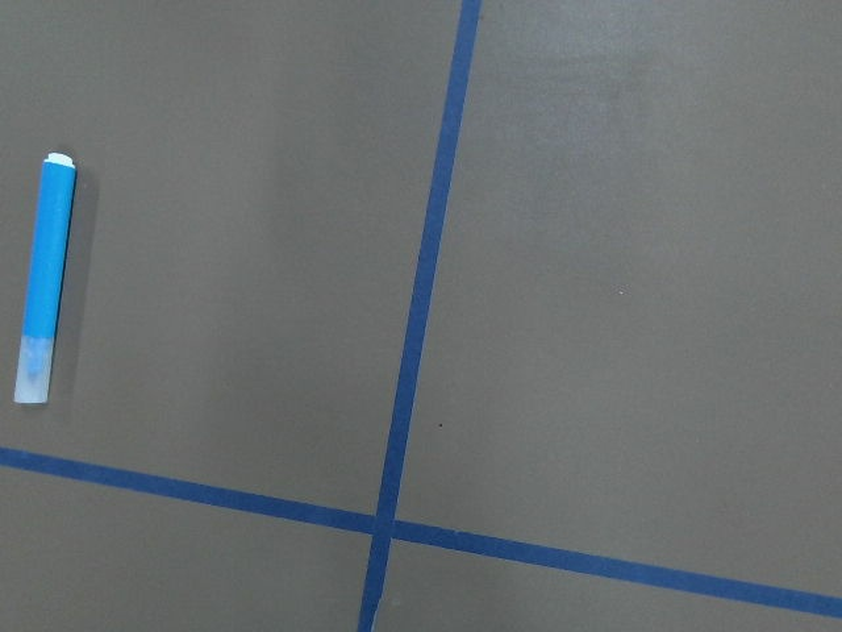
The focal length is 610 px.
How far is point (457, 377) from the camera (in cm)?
31.5
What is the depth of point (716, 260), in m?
0.31
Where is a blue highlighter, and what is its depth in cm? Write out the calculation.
Pixel: (45, 275)
Edges: (30, 403), (61, 154)
Size in the image = sqrt((61 - 30)^2 + (403 - 154)^2) = 251 px
Real size: about 13.4 cm
Distance = focal length * real size / size in the image = 610 * 13.4 / 251 = 32.6 cm
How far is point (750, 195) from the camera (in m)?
0.31
